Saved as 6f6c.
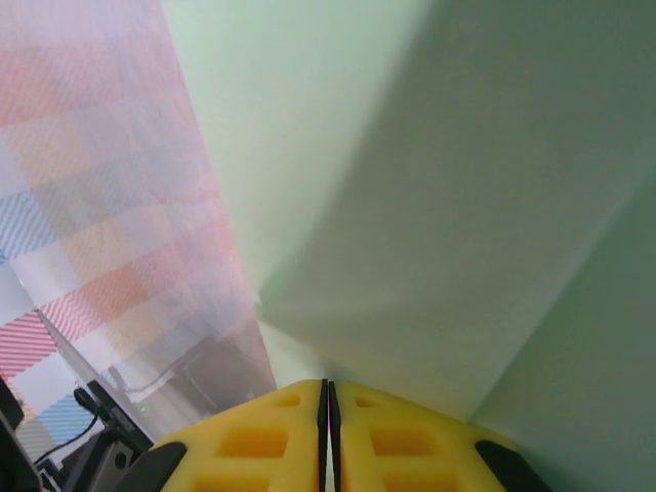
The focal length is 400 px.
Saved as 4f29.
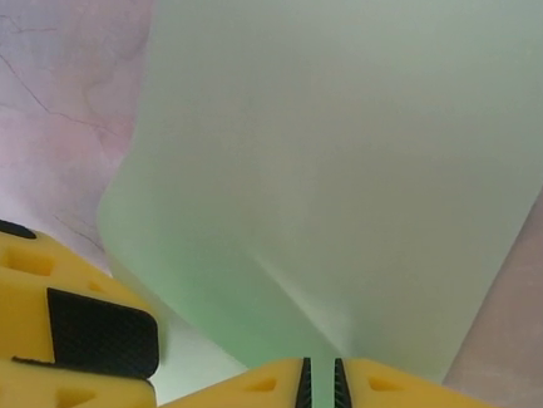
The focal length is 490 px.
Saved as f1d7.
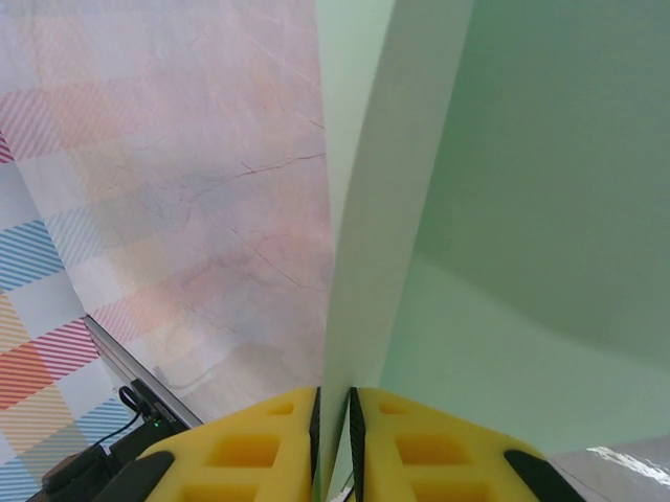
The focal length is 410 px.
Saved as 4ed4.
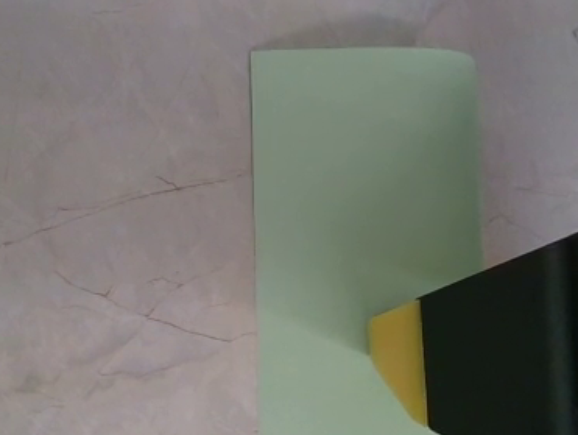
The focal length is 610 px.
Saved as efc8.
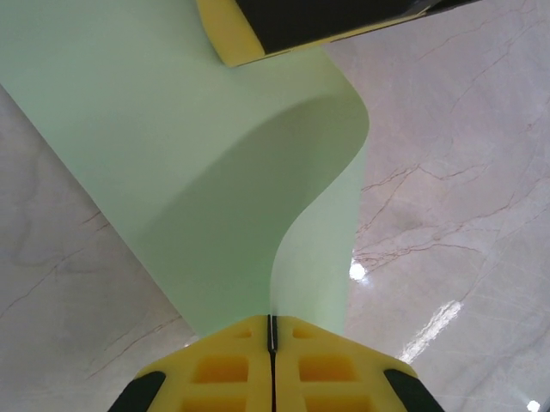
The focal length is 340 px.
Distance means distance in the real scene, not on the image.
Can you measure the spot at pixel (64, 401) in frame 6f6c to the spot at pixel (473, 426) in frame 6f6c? 32.2 in
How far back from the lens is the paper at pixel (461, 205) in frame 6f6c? 2.0 in
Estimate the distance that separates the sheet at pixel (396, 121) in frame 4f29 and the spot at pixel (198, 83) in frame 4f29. 2.0 in
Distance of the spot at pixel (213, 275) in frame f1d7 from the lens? 9.2 in
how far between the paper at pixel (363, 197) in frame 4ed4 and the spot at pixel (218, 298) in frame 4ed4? 2.9 in
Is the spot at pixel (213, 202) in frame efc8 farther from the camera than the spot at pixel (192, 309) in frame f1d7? No
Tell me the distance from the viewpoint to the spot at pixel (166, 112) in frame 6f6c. 3.5 in
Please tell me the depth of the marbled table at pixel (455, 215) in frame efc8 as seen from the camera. 6.3 in
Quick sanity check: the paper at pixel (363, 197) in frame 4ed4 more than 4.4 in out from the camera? Yes
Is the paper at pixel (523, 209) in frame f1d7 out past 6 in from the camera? No
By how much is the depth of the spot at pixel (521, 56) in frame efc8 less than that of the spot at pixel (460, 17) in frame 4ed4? 4.4 in
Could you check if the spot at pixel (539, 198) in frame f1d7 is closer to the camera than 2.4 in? No
